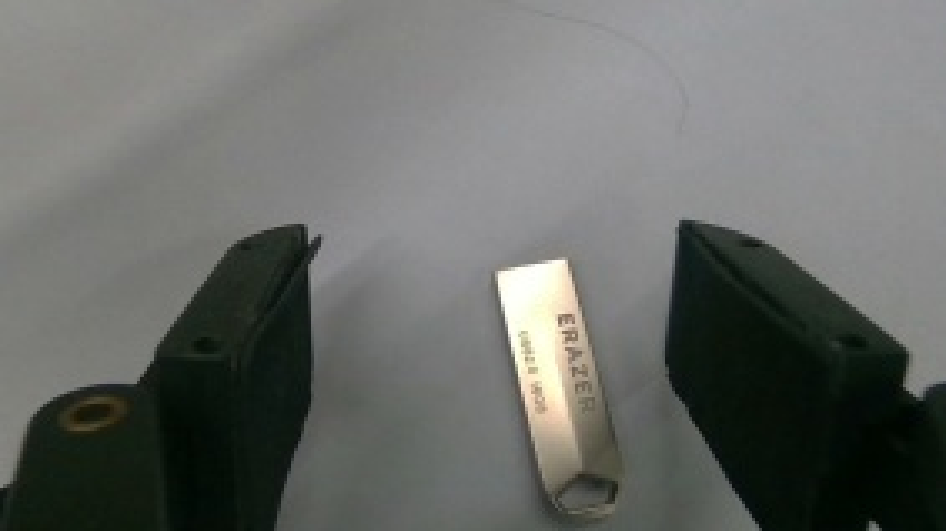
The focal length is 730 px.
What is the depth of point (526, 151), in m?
0.124
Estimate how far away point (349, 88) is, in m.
0.128
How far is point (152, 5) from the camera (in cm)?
13.5
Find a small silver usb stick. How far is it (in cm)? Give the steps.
Pixel: (559, 389)
Edge pixels: (533, 266), (591, 516)
Size in the image = √((591 − 533)² + (516 − 266)²) = 257 px
Actual size ≈ 3.8 cm
Depth = focal length × actual size / size in the image = 730 × 3.8 / 257 = 10.8 cm
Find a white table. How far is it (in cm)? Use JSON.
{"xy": [45, 88], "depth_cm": 12.9}
